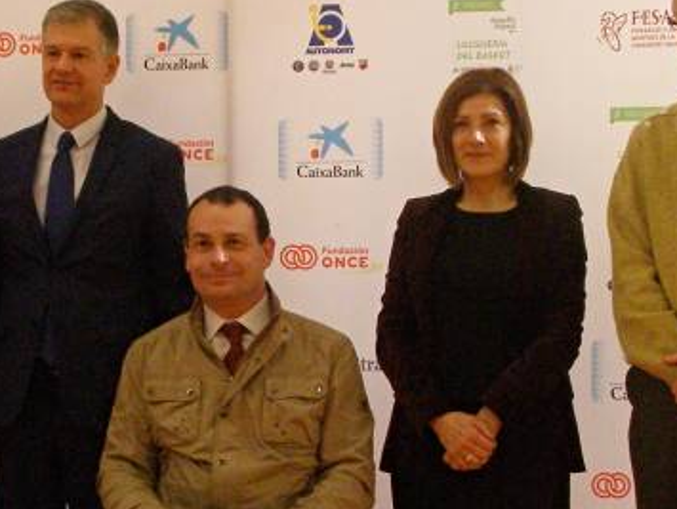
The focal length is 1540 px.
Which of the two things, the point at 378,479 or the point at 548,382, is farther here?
the point at 378,479

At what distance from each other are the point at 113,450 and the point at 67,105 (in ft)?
2.75

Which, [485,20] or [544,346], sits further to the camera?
[485,20]

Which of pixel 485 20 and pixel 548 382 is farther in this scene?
pixel 485 20

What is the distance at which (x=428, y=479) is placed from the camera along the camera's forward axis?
3211mm

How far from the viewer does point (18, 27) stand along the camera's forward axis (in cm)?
387

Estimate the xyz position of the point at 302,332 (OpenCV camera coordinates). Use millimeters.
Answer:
(-75, 161, 3176)

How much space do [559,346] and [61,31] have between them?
4.26 feet

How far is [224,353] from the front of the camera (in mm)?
3158

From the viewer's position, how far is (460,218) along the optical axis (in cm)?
331

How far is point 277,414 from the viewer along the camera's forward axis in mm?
3080

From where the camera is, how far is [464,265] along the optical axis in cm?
325

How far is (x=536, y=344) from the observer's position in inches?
125

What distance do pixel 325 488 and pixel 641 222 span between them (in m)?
0.89

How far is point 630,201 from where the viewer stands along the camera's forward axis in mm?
3313

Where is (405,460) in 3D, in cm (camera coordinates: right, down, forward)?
(14, 43, 324)

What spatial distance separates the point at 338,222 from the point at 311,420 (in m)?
0.83

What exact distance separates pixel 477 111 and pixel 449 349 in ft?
1.65

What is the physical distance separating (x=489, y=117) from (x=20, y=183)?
1067 mm

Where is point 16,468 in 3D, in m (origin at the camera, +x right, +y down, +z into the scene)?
(-0.72, 0.48, 3.37)

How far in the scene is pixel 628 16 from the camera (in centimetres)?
378
